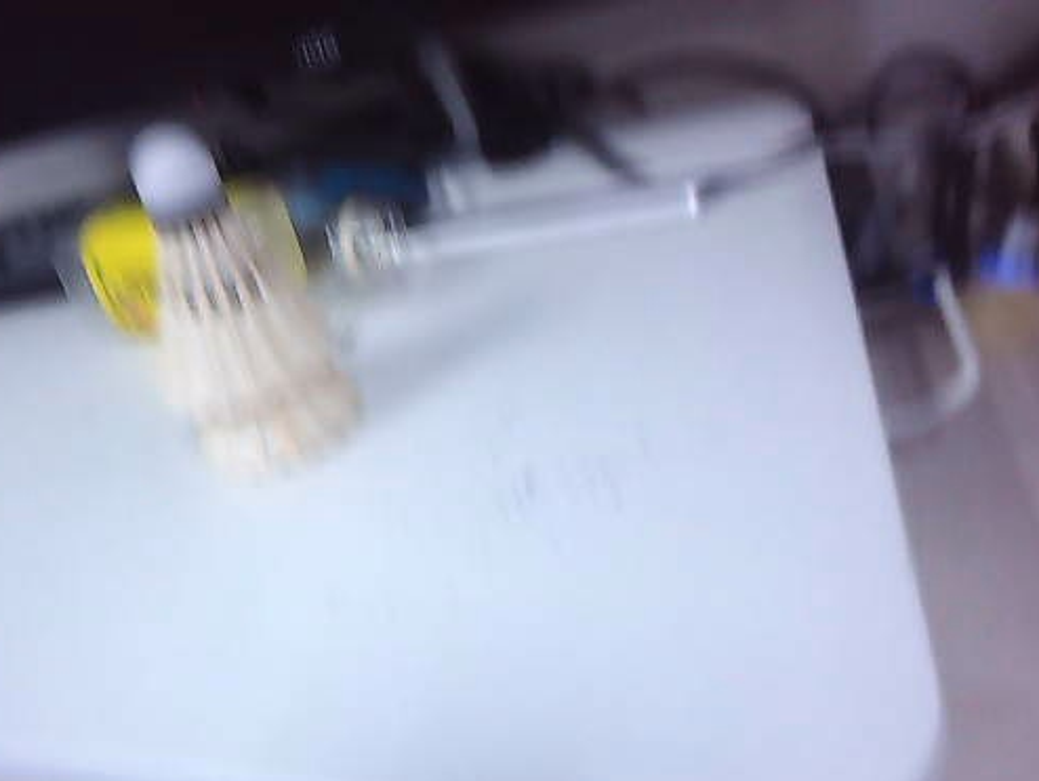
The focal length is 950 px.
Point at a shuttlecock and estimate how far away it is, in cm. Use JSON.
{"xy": [251, 369], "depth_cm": 31.7}
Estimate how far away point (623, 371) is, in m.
0.325
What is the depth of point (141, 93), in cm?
50.9
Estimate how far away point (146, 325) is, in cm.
46.1
